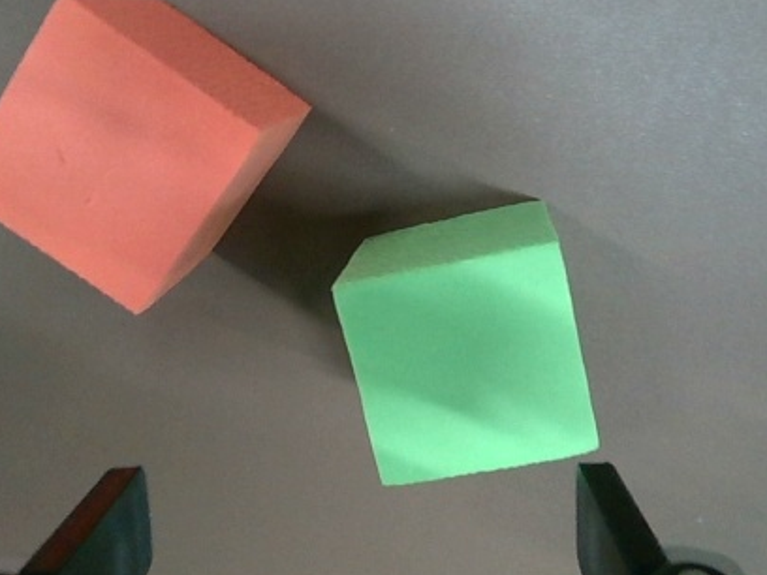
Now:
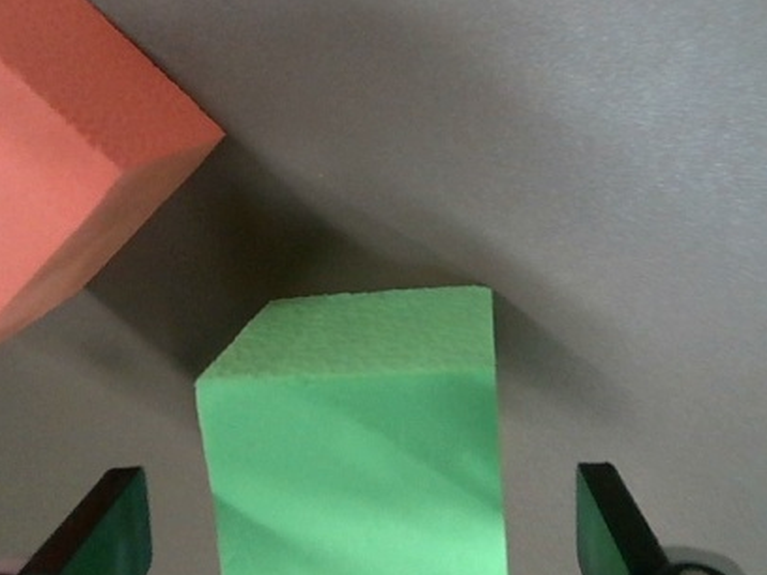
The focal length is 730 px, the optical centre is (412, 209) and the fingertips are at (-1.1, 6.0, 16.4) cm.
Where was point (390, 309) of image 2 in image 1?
[465, 225]
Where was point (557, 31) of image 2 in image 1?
out of view
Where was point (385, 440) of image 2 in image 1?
[483, 308]
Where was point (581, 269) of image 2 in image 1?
[616, 175]
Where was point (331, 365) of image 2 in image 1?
[433, 261]
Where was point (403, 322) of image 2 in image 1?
[479, 230]
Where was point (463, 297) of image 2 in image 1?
[523, 209]
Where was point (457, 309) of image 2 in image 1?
[520, 216]
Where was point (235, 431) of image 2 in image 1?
[367, 320]
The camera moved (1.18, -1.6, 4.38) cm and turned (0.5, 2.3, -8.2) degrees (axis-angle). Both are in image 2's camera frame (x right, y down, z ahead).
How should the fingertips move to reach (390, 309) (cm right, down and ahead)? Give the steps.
Match in image 1: (465, 225)
Lens distortion: small
Without the rotation = (465, 225) rotated by (-0.5, -2.3, 8.2) degrees = (432, 237)
Shift in y = 237 - 309 = -72 px
Pixels from centre = 237 - 209 = 28 px
Depth = (focal length * move down - pixels from centre * move ahead) / shift = (730 * (-1.6) - 28 * 4.38) / (-72) = (-1168 - 122.64) / (-72) = -1290.64 / (-72) = 17.9 cm
Right of the camera = (x - centre x) * depth / focal length = (390 - 412) * 17.9 / 730 = -0.5 cm
Down from the camera = (y - centre y) * depth / focal length = (309 - 209) * 17.9 / 730 = 2.5 cm
Offset = (right, down, depth) - fingertips = (-0.5, 2.5, 17.9) - (-1.1, 6.0, 16.4) = (0.6, -3.5, 1.5) cm
Between the fingers? no
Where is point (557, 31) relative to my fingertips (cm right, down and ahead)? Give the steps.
Match in image 1: out of view, so can't triangulate
Depth ~ 17.9 cm
Right of the camera = (x - centre x) * depth / focal length = (557 - 412) * 17.9 / 730 = 3.6 cm
Down from the camera = (y - centre y) * depth / focal length = (31 - 209) * 17.9 / 730 = -4.4 cm
Offset = (right, down, depth) - fingertips = (3.6, -4.4, 17.9) - (-1.1, 6.0, 16.4) = (4.7, -10.4, 1.5) cm
Between the fingers? no
